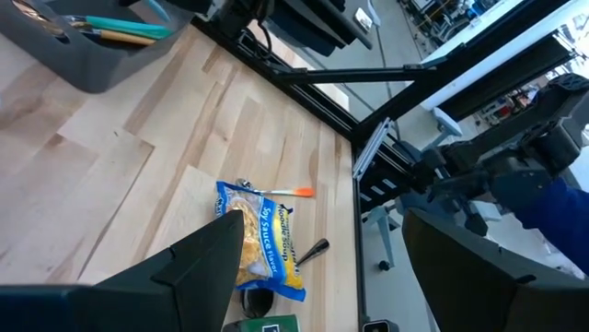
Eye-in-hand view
**Question:** What's the along-axis gap between the gripper tips and the yellow-and-blue ramen packet? Roughly is fine. Write numbers in words.
**Answer:** eighteen centimetres

**Question:** How far above or below the gripper's pointing line is the yellow-and-blue ramen packet in the wrist camera image? Roughly is fine. Write numbers in words.
**Answer:** down: sixteen centimetres

**Question:** Is the yellow-and-blue ramen packet found on the right side of the jaws from the camera's view?
**Answer:** no

